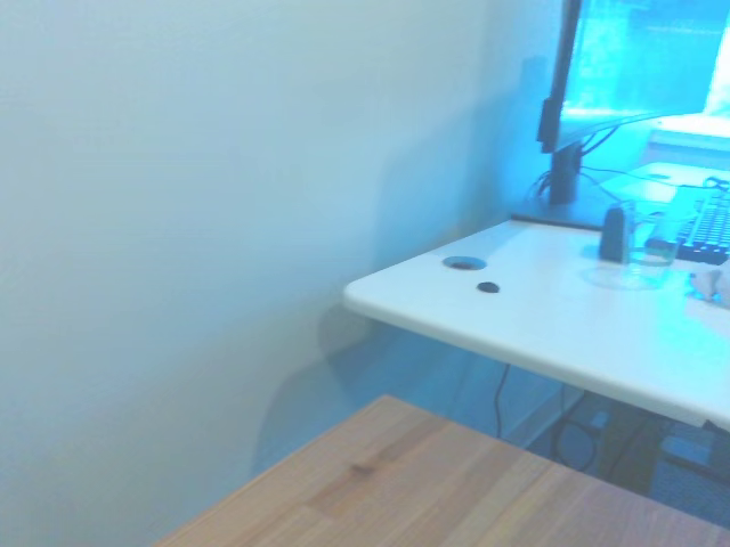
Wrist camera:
- Tell me the distance between the keyboard at (707, 229) and the white desk at (546, 319). Answer in millimeters.
= 509
- How far back from the lens is the pale wall at (205, 229) (millimeters)?
= 793
- What's the z-distance of the monitor at (640, 57) from the camera (millimeters)?
= 1123
- In three-dimensional space, how far apart are the monitor at (640, 57) and the wooden table at (455, 489) (millimeters)?
= 852
- Give me the depth of the wooden table at (455, 489). Answer in millimeters.
= 555
- Work out how far point (167, 302) is from the pale wall at (205, 229). Answer in millimeters.
= 92
- Find the real distance, not the image one, between point (180, 262) and point (557, 72). Answer in millimeters.
= 555
- Which is nearer to us in this shot, point (695, 504) or the white desk at (546, 319)?
= white desk at (546, 319)
